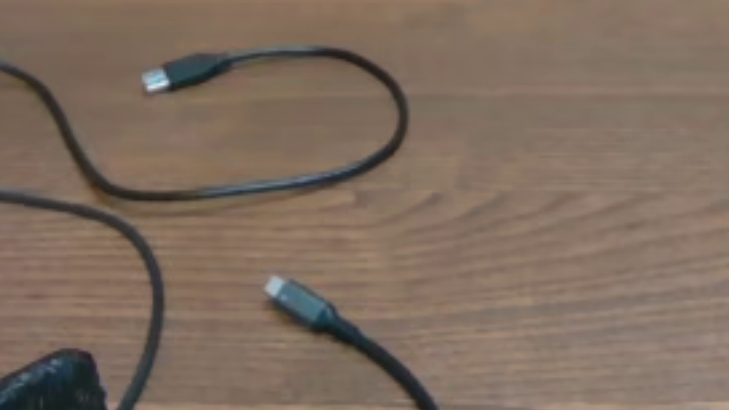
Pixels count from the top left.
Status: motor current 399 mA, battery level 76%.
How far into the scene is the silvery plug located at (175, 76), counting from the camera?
approximately 51.3 centimetres
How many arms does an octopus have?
Eight arms
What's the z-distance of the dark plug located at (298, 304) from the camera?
approximately 35.1 centimetres
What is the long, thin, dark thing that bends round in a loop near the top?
It is a cable with a plug on its end.
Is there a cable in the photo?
Yes, there is.
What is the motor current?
The motor current is 399 mA.
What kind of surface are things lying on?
A brown wooden surface
